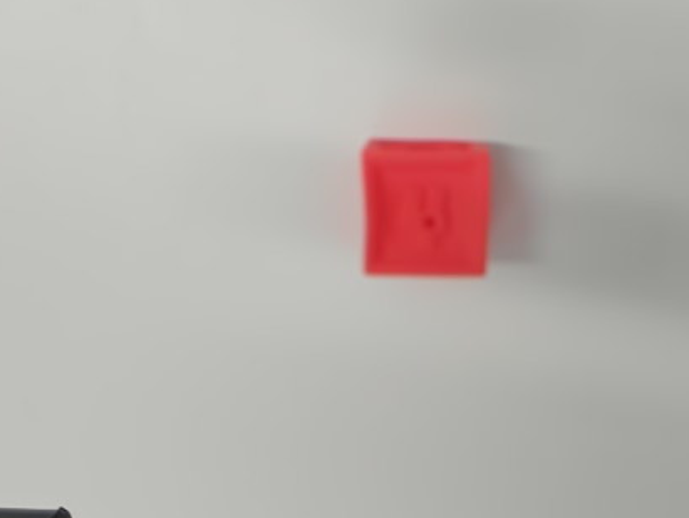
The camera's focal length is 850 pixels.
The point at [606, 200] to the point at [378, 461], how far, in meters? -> 0.178
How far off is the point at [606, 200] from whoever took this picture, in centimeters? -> 40.0
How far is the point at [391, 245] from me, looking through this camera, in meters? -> 0.363
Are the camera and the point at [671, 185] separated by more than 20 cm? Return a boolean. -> True
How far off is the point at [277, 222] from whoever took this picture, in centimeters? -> 41.9
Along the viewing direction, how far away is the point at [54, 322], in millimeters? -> 443
